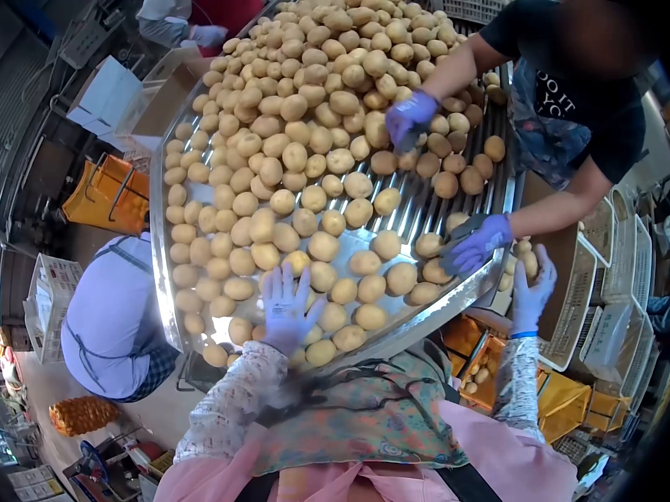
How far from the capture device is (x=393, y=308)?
53.4cm

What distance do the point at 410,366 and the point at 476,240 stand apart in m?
0.264

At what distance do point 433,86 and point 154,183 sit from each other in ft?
2.513

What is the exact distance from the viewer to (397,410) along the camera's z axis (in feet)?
0.860

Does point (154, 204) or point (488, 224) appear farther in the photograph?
point (154, 204)

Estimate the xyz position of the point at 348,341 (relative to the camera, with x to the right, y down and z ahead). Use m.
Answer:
(0.029, 0.185, 0.504)

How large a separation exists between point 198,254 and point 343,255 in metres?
0.351

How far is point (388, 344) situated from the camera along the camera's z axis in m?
0.490

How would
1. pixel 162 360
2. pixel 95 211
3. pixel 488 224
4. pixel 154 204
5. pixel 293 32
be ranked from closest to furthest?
1. pixel 488 224
2. pixel 293 32
3. pixel 154 204
4. pixel 162 360
5. pixel 95 211

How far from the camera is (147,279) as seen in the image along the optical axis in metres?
0.640

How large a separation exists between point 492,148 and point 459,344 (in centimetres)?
78.6

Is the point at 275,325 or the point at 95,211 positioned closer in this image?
the point at 275,325

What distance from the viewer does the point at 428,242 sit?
0.504 metres

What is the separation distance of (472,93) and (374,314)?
2.213ft

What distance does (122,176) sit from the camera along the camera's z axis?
82.9cm

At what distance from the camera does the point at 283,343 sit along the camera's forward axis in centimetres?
46.1

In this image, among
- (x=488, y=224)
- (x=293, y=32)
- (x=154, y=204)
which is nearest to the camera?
(x=488, y=224)

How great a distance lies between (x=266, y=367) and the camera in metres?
0.412

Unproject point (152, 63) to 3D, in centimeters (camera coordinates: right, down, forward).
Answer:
(-188.2, -201.5, 165.8)

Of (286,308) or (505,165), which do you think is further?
(505,165)

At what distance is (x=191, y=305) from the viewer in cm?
56.8

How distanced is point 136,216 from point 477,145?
157.2 centimetres

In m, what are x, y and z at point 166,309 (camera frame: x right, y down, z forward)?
(-0.428, 0.155, 0.545)
